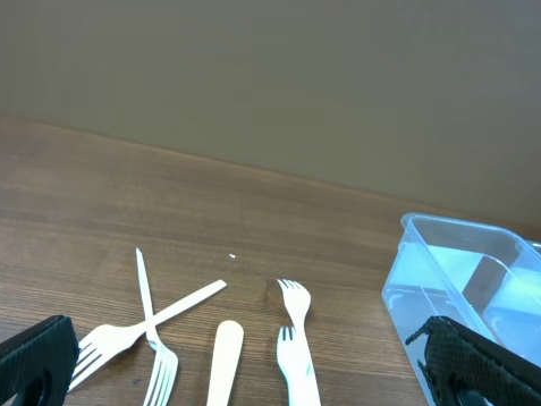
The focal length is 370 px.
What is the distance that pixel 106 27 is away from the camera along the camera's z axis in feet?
1.582

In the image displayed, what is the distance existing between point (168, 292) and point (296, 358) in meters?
0.122

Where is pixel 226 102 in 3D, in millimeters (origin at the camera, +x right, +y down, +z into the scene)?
(-66, -148, 542)

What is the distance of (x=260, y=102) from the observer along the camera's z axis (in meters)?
0.546

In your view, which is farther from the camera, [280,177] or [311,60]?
[280,177]

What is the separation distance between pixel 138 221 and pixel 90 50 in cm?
27.6

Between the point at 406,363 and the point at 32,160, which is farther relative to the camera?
the point at 32,160

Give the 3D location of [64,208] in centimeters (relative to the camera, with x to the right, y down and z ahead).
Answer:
(-21.6, 0.5, 37.4)

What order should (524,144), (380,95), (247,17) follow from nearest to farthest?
(247,17) → (380,95) → (524,144)

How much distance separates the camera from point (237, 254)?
38.7cm

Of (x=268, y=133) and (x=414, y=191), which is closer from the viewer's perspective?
(x=268, y=133)

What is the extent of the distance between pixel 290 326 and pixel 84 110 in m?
0.440

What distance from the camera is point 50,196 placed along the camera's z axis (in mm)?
384

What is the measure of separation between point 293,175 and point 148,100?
0.821 ft

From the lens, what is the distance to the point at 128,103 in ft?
1.754

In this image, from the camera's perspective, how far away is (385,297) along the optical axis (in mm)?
384

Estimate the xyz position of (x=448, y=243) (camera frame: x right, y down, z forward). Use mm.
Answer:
(181, 41, 383)

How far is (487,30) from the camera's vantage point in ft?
1.687

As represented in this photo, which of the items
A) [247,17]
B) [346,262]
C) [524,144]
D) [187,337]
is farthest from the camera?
[524,144]

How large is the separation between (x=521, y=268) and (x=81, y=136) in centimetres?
56.9

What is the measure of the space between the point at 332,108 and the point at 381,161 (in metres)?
0.126

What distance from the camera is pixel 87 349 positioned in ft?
0.813

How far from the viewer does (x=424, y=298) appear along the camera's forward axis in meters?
0.315
